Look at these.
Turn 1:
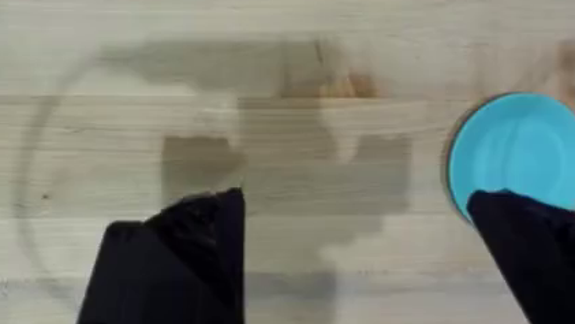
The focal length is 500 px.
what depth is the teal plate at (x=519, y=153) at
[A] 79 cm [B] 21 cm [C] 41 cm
[C] 41 cm
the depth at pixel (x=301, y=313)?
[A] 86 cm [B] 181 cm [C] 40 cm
[C] 40 cm
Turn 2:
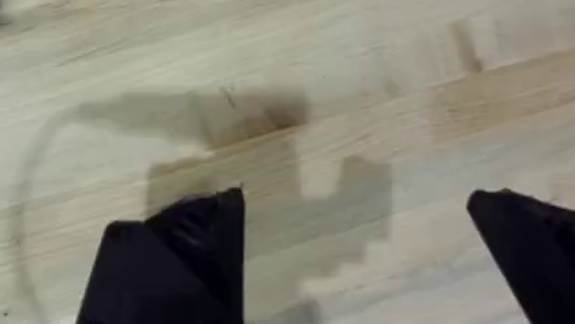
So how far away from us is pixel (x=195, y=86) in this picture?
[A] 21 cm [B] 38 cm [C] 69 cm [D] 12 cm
[B] 38 cm
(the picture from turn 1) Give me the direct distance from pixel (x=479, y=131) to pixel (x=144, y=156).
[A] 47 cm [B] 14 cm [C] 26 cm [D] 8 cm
[C] 26 cm
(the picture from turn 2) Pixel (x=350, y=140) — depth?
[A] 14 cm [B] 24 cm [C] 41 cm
[C] 41 cm
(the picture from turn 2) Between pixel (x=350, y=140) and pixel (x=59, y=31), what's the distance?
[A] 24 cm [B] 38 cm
[A] 24 cm
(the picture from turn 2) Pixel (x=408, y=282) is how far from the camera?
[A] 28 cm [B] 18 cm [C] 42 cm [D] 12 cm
[C] 42 cm
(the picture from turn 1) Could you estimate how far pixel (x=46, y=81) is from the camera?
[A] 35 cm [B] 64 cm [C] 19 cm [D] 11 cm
[A] 35 cm
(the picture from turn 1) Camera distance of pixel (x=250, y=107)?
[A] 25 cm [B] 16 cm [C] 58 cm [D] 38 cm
[D] 38 cm
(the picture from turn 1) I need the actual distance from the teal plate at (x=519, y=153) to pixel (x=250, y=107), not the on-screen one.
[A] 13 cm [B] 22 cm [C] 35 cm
[B] 22 cm
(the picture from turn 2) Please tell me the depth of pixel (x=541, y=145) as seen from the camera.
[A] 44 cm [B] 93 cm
[A] 44 cm
